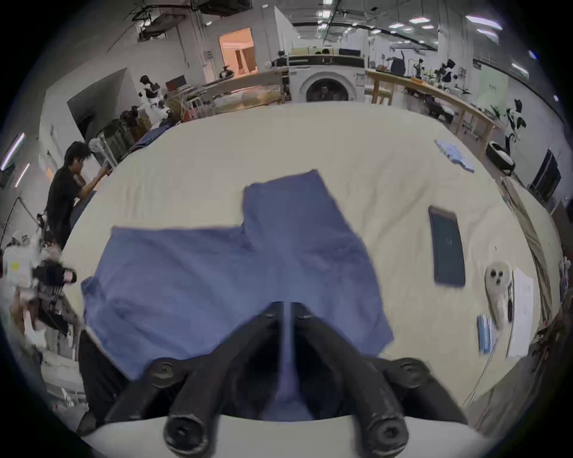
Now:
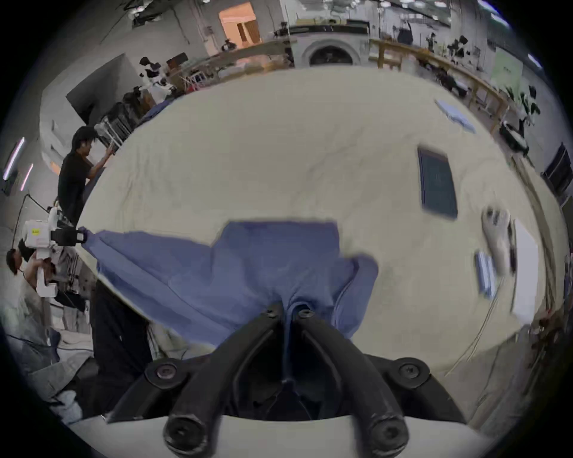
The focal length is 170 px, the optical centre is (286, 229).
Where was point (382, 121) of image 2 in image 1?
[395, 176]
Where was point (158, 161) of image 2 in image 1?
[150, 202]
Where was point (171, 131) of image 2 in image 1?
[165, 165]
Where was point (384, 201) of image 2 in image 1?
[401, 281]
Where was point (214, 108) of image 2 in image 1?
[211, 145]
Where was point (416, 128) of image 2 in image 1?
[426, 182]
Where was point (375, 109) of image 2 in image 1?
[386, 160]
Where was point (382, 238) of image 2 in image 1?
[398, 321]
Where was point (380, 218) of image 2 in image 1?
[397, 300]
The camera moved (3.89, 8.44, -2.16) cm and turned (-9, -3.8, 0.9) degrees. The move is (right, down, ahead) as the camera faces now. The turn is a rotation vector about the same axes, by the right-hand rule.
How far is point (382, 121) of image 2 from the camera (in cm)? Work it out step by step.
Match in image 1: (395, 176)
Lens distortion: too large to triangulate
Depth by eye ≈ 31.1 cm
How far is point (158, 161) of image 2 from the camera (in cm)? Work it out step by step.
Match in image 1: (150, 202)
Lens distortion: too large to triangulate
Depth by eye ≈ 41.2 cm
